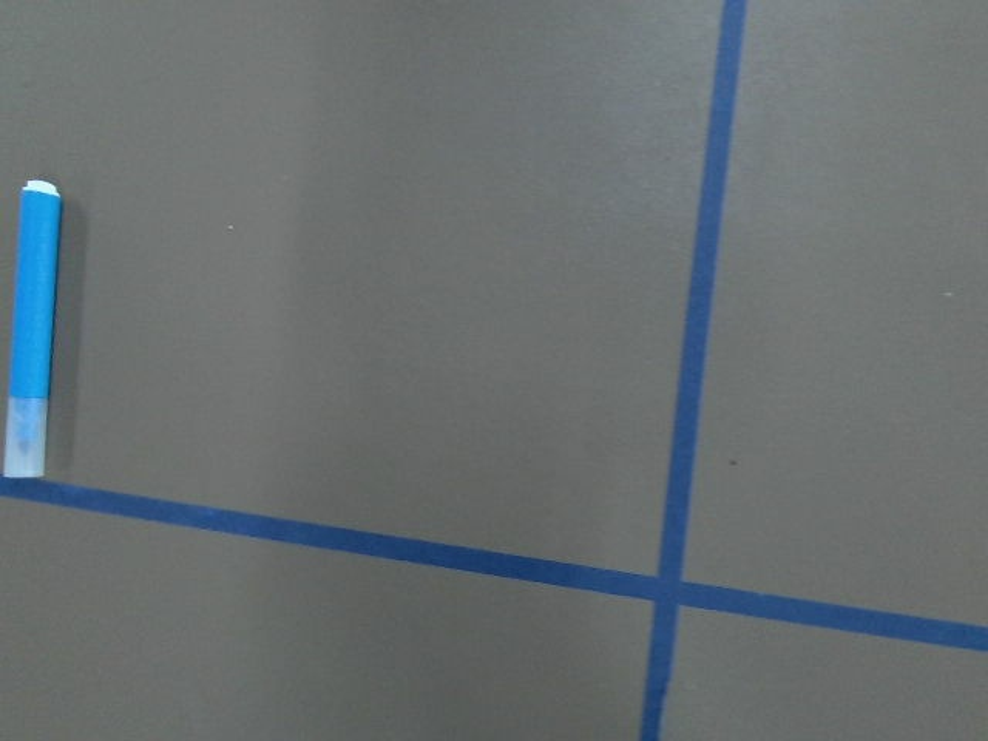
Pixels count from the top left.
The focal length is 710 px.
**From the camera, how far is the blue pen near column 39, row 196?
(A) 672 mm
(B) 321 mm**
B

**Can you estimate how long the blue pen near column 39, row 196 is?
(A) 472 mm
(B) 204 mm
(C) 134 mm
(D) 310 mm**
C

